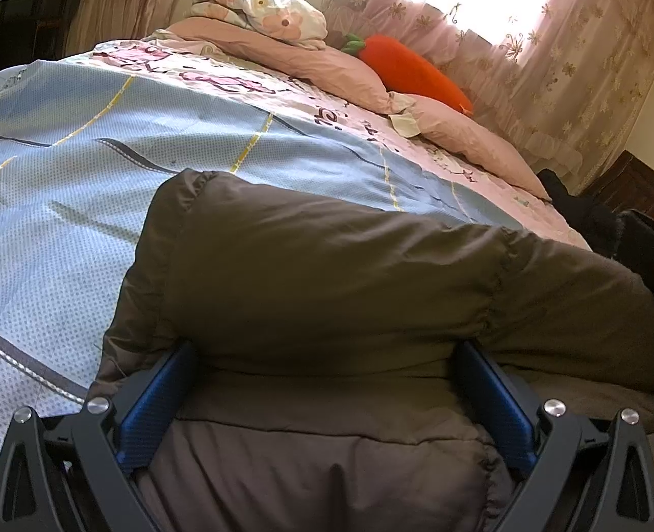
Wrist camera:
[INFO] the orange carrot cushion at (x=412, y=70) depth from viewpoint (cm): 86.7
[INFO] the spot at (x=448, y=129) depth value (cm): 70.4
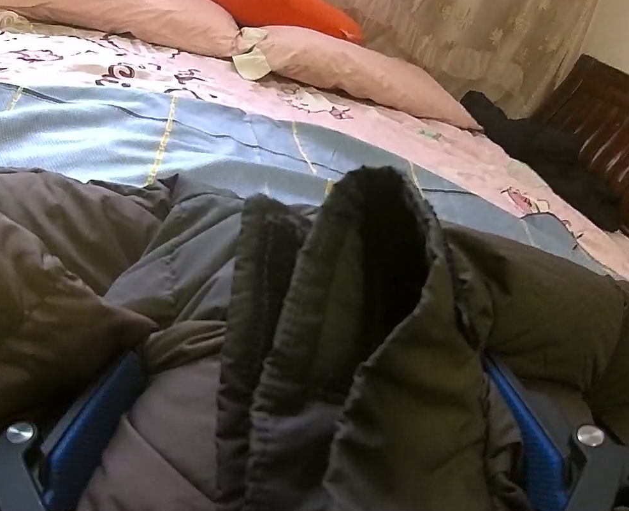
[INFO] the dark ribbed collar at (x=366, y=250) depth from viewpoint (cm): 10.0
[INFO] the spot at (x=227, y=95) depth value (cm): 49.2
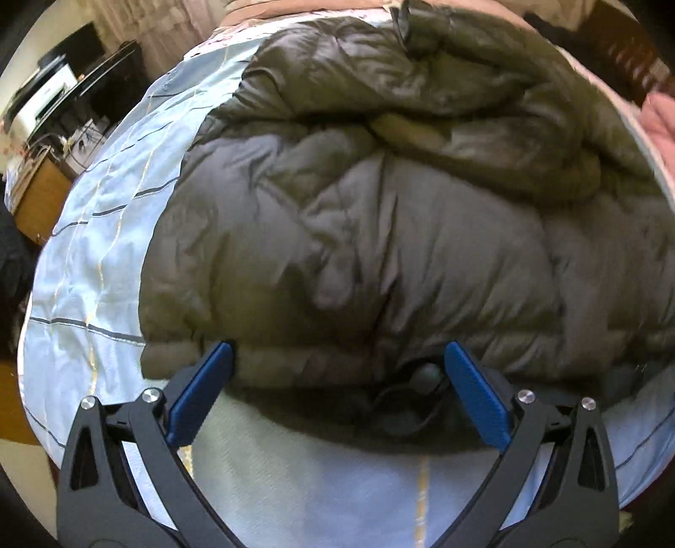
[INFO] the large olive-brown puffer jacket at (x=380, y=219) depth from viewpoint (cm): 14.8
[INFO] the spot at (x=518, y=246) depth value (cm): 14.1
